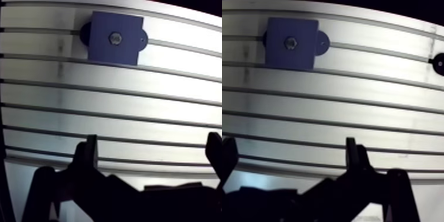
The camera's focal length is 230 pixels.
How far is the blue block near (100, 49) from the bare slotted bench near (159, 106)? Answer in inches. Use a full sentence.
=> Between the blue block near (100, 49) and the bare slotted bench near (159, 106), the distance is 6.9 inches.
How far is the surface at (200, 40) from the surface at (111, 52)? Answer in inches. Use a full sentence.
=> Between the surface at (200, 40) and the surface at (111, 52), the distance is 7.2 inches.
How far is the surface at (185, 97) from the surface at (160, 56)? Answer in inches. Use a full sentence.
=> Between the surface at (185, 97) and the surface at (160, 56), the distance is 3.8 inches.
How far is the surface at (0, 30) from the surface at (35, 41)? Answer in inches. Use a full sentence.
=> Between the surface at (0, 30) and the surface at (35, 41), the distance is 3.1 inches.
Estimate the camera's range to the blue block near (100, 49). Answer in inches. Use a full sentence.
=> The blue block near (100, 49) sits 12.7 inches from the camera.
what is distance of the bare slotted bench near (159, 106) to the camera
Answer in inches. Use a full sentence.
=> Along the camera's viewing axis, the bare slotted bench near (159, 106) is 17.0 inches out.
